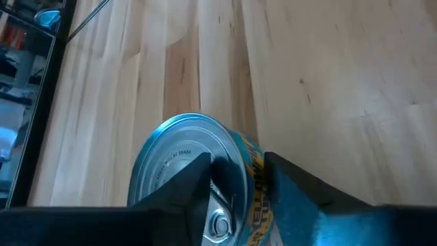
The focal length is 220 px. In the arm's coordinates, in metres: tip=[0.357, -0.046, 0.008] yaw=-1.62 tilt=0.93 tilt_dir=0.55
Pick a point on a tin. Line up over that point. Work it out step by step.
Tin: pixel (176, 149)
Where the gripper would land: (240, 163)
Error right in the picture ~ -0.034 m
Error up in the picture ~ 0.009 m
Picture right, in the arm's axes = (cos(yaw), sin(yaw)) = (cos(-1.62), sin(-1.62)) = (-0.049, -0.999)
Picture up, in the arm's axes = (-sin(yaw), cos(yaw)) = (0.999, -0.049)
Move = error right * picture right + error up * picture up = -0.034 * (-0.049, -0.999) + 0.009 * (0.999, -0.049) = (0.011, 0.034) m
Goal = tip + move = (0.357, -0.046) + (0.011, 0.034) = (0.368, -0.012) m
Length of the move = sqrt(0.011**2 + 0.034**2) = 0.036 m
Lined up already (within 0.02 m)? 0.036 >= 0.02, so no
